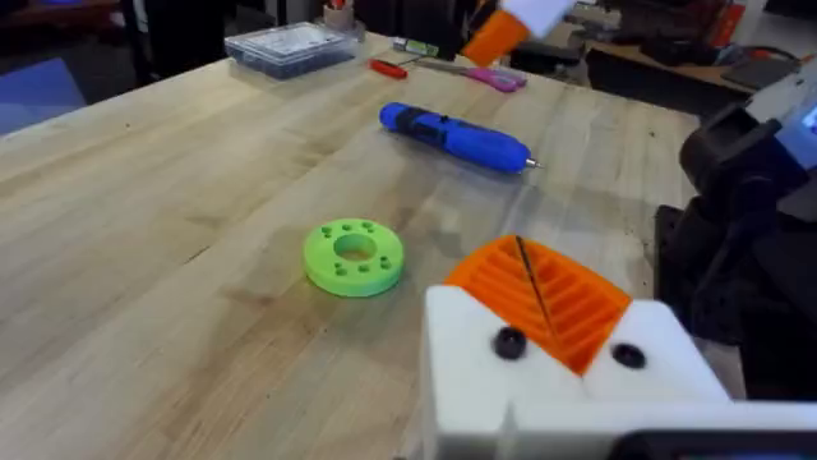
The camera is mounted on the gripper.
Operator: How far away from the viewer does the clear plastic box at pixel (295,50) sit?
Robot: 29.7 inches
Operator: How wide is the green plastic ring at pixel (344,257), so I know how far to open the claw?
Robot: 3.3 inches
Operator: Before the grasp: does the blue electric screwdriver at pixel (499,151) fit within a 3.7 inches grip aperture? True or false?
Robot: true
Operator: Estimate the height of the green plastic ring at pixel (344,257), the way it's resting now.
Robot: 0.8 inches
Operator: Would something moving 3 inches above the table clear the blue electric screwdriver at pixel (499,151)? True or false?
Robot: true
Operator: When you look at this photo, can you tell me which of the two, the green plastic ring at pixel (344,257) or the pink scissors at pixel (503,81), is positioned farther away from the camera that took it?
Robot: the pink scissors
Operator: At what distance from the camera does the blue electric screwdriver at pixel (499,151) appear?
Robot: 22.1 inches
